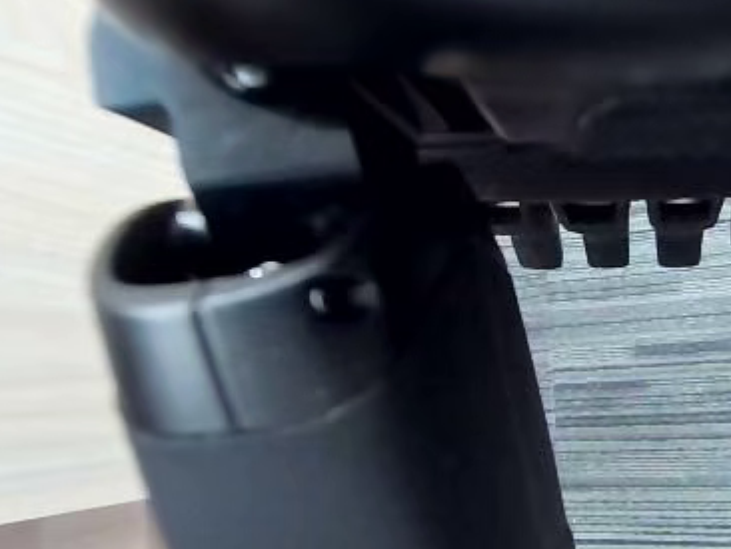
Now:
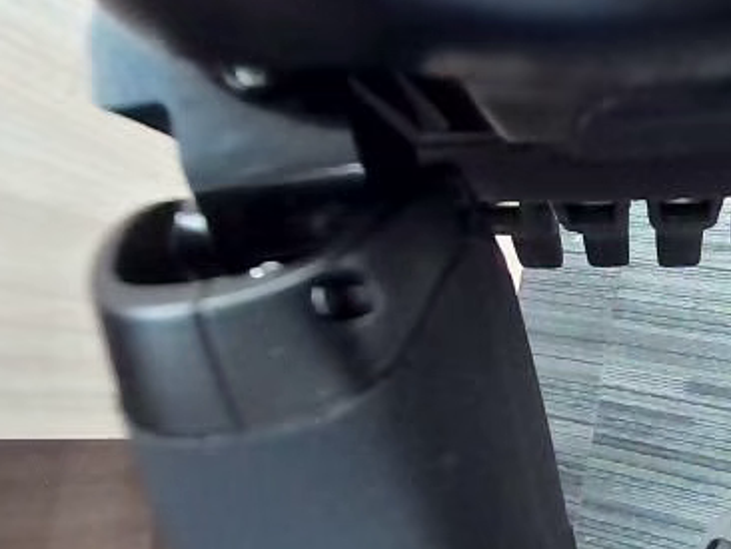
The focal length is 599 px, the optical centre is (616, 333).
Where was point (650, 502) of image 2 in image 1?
[623, 470]
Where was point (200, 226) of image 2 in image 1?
on the gripper
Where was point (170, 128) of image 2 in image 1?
on the gripper
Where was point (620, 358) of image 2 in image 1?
[564, 340]
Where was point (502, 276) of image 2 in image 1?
on the gripper
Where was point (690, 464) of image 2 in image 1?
[652, 425]
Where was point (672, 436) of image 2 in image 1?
[630, 402]
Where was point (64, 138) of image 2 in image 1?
out of view
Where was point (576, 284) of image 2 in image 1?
hidden
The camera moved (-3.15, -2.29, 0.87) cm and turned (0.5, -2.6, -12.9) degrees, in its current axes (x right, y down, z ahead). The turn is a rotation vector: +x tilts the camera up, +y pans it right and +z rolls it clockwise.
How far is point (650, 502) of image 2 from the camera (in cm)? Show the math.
Same point in image 1: (623, 470)
Lens distortion: small
With the camera's turn undone = (623, 470) rotated by (-0.5, 2.6, 12.9) degrees = (619, 477)
Shift in x = 619 - 650 = -31 px
Pixels from centre = 619 - 616 = 3 px
Depth = (focal length * move right - pixels from centre * move ahead) / shift = (599 * (-3.15) - 3 * 0.87) / (-31) = (-1886.85 - 2.61) / (-31) = -1889.46 / (-31) = 61.0 cm
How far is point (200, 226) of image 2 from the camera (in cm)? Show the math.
Same point in image 1: it moves with the camera, so can't triangulate
Depth ≈ 5.5 cm
